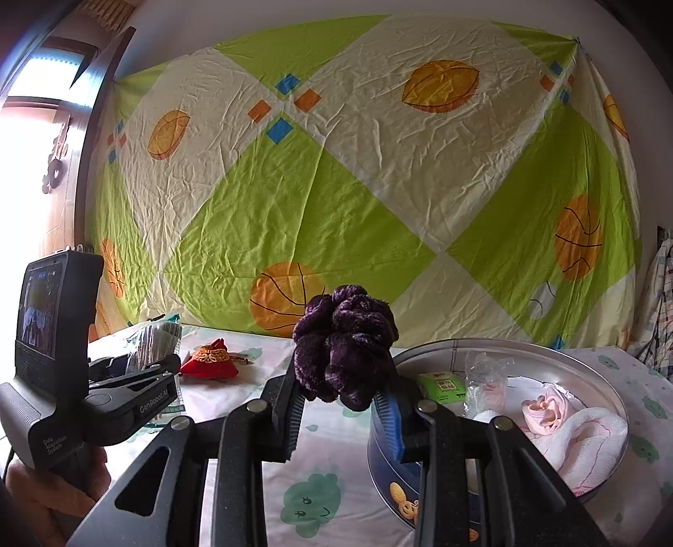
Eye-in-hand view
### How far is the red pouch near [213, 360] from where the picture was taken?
32.7 cm

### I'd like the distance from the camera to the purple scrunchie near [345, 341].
10.1 cm

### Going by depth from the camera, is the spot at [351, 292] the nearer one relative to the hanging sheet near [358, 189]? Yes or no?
Yes

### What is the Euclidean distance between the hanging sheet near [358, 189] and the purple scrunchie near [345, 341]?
32.2 cm

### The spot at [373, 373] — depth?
9.7 cm

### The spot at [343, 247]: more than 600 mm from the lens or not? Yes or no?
No

